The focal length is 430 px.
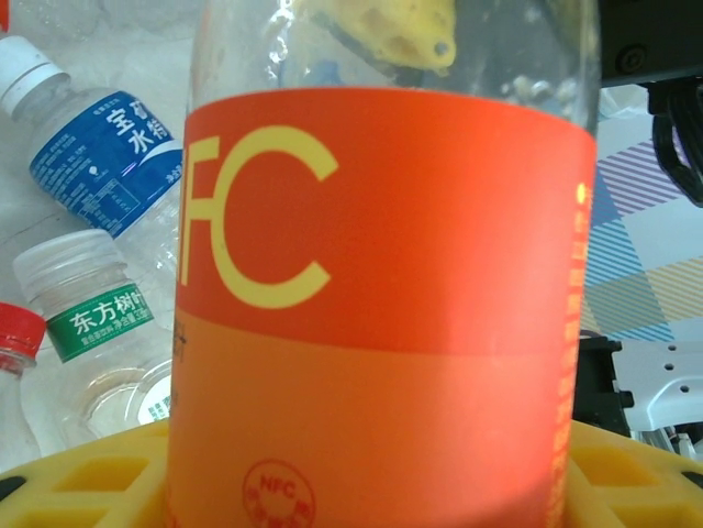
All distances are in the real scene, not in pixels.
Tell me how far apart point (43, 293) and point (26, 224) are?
0.202ft

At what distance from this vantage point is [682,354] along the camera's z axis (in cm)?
33.6

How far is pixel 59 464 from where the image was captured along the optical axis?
2.54 inches

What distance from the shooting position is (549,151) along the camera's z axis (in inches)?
1.85

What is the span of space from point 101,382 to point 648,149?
2.105 feet

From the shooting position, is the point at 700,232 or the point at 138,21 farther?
the point at 700,232

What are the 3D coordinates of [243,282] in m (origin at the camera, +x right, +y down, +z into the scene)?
(-0.011, 0.002, 0.047)

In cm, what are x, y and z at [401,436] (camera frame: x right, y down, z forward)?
(0.6, 1.7, 4.4)

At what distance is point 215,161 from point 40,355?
19.9 centimetres

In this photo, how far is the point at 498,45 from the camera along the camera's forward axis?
0.152ft

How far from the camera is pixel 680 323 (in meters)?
0.602

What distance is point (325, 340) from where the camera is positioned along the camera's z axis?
4.4 centimetres

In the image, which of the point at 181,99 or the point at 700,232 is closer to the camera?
the point at 181,99

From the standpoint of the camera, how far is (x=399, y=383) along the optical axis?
44 millimetres

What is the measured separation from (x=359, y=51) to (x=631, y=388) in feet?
1.272

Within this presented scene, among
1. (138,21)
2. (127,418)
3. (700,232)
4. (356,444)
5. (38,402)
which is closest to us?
(356,444)

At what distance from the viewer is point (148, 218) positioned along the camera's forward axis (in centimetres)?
20.0

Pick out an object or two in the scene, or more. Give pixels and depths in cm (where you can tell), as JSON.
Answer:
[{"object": "green-labelled bottle", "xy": [101, 320], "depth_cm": 17.4}, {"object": "orange-labelled bottle", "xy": [385, 287], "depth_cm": 4.4}, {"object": "red cap", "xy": [15, 327]}, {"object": "blue-labelled bottle", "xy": [110, 154], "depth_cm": 18.5}]
